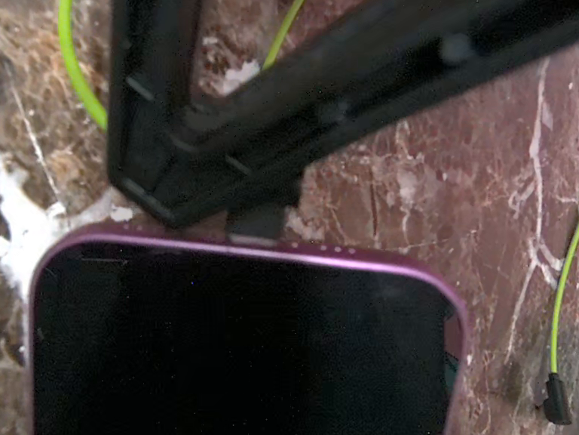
Of the two, the free dark plug at [556, 405] and pixel [4, 367], the farther is the free dark plug at [556, 405].
From the viewpoint of this photo, pixel [69, 351] is 3.1 inches away.
In camera coordinates, pixel [62, 149] has a depth of 4.6 inches.
Comparing how far pixel [180, 4] and pixel [54, 152] are from the camera, the nearer is pixel [180, 4].
Along the camera's viewing axis, pixel [232, 148] is 2.6 inches out.
Along the camera's viewing axis, pixel [562, 223] is 10.4 inches out.
